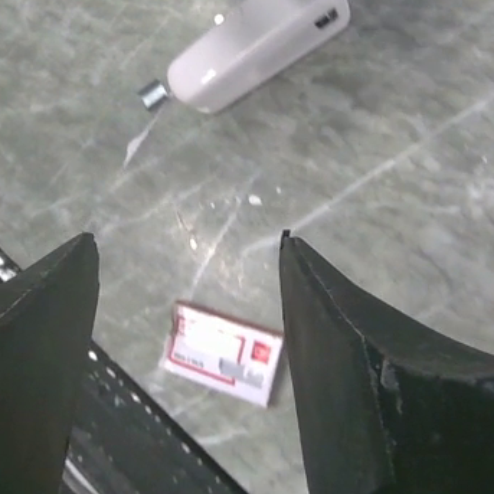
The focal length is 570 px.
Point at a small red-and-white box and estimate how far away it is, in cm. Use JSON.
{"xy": [226, 355], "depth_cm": 31.4}
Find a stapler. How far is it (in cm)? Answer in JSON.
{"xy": [255, 51], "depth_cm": 29.4}
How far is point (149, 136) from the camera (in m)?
0.36
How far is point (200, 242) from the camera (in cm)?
33.9
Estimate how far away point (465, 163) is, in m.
0.29
